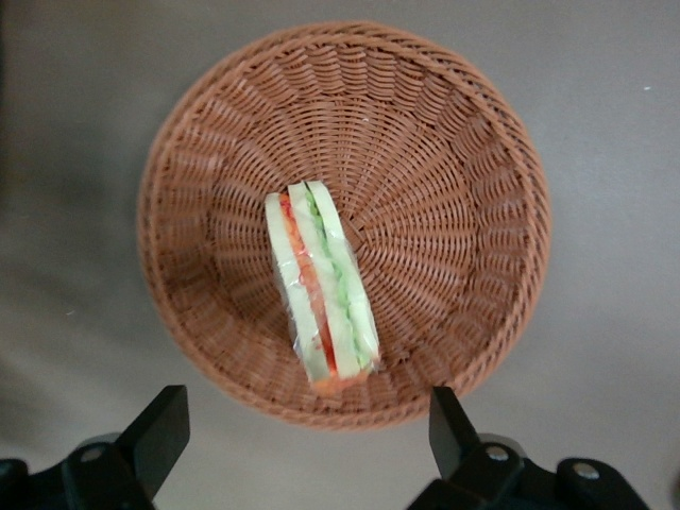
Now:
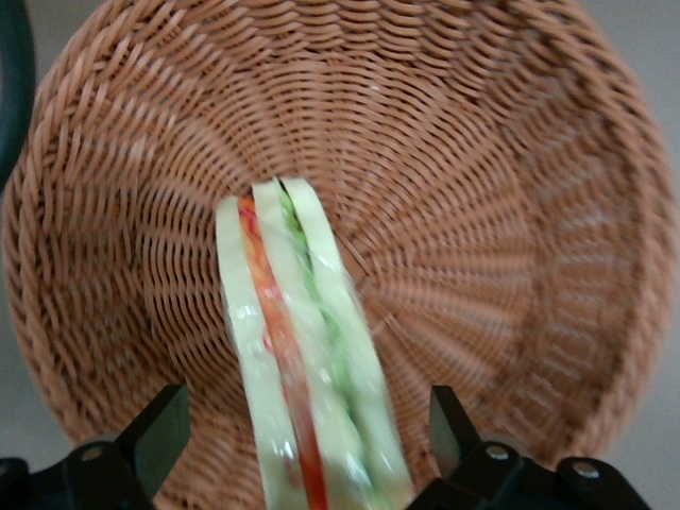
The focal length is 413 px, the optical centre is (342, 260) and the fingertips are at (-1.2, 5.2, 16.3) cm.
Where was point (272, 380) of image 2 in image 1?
[303, 300]
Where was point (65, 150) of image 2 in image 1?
[173, 166]
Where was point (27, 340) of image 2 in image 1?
[152, 285]
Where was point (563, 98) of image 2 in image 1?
[481, 130]
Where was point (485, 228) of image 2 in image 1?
[439, 211]
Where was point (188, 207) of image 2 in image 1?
[245, 199]
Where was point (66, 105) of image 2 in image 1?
[176, 140]
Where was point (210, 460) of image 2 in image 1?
[261, 364]
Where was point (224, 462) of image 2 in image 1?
[269, 366]
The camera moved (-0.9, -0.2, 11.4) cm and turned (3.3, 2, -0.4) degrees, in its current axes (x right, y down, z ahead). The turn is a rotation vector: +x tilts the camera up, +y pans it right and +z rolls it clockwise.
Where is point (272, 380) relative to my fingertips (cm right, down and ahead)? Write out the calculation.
Match in image 1: (303, 300)
Lens distortion: small
With the camera's turn undone = (303, 300) rotated by (-3.3, -2, 0.4) degrees = (288, 324)
Disparity in y = 324 - 380 = -56 px
Pixels from centre = 324 - 260 = 64 px
Depth = (focal length × move down - pixels from centre × move ahead) / disparity = (413 × (-0.2) - 64 × 11.4) / (-56) = (-82.6 - 729.6) / (-56) = -812.2 / (-56) = 14.5 cm
Right of the camera = (x - centre x) × depth / focal length = (272 - 342) × 14.5 / 413 = -2.5 cm
Down from the camera = (y - centre y) × depth / focal length = (380 - 260) × 14.5 / 413 = 4.2 cm
Offset = (right, down, depth) - fingertips = (-2.5, 4.2, 14.5) - (-1.2, 5.2, 16.3) = (-1.3, -1.0, -1.8) cm
Is that point where the fingertips would close? maybe
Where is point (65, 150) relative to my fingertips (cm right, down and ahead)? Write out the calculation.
Match in image 1: (173, 166)
Lens distortion: small
With the camera's turn undone = (173, 166) rotated by (-3.3, -2, 0.4) degrees = (159, 188)
Disparity in x = 159 - 65 = 94 px
Pixels from centre = 159 - 342 = -183 px
Depth = (focal length × move right - pixels from centre × move ahead) / disparity = (413 × (-0.9) - (-183) × 11.4) / 94 = (-371.7 - (-2086.2)) / 94 = 1714.5 / 94 = 18.2 cm
Right of the camera = (x - centre x) × depth / focal length = (65 - 342) × 18.2 / 413 = -12.2 cm
Down from the camera = (y - centre y) × depth / focal length = (150 - 260) × 18.2 / 413 = -4.8 cm
Offset = (right, down, depth) - fingertips = (-12.2, -4.8, 18.2) - (-1.2, 5.2, 16.3) = (-11.0, -10.0, 1.9) cm
Is that point where the fingertips would close? no
